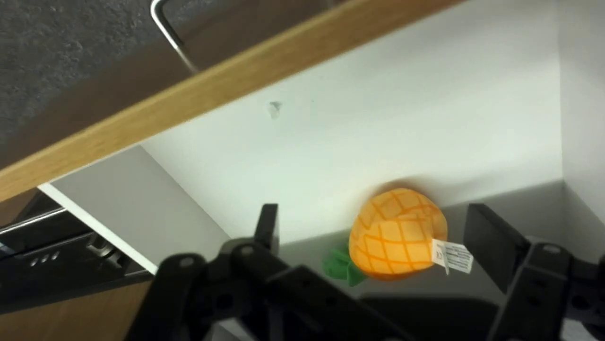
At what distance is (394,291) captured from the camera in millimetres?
382

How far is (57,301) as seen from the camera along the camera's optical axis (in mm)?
566

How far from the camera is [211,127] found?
12.53 inches

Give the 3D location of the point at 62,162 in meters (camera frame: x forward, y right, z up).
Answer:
(0.196, -0.136, 0.005)

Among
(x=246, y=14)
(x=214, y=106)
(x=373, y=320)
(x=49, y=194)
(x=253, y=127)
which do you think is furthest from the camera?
(x=253, y=127)

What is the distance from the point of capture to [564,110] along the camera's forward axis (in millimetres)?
280

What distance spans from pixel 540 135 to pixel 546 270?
25.5 cm

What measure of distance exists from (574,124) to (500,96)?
0.190 feet

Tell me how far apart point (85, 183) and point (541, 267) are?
0.981 ft

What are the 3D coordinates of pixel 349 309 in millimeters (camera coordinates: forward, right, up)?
(82, 11, -33)

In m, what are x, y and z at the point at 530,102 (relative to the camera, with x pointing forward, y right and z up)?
(0.283, 0.185, 0.056)

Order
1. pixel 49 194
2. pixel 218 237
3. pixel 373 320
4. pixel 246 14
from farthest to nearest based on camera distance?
1. pixel 218 237
2. pixel 49 194
3. pixel 246 14
4. pixel 373 320

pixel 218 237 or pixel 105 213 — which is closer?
pixel 105 213

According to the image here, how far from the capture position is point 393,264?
318 millimetres

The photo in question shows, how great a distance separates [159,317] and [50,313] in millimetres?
637

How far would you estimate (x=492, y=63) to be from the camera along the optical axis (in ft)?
0.866

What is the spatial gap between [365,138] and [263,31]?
0.178 m

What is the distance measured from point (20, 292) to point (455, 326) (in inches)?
30.32

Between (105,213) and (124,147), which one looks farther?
(105,213)

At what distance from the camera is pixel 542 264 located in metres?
0.106

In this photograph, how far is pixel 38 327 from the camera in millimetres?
553

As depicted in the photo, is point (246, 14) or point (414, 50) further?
point (414, 50)

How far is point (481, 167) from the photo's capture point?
1.085 ft
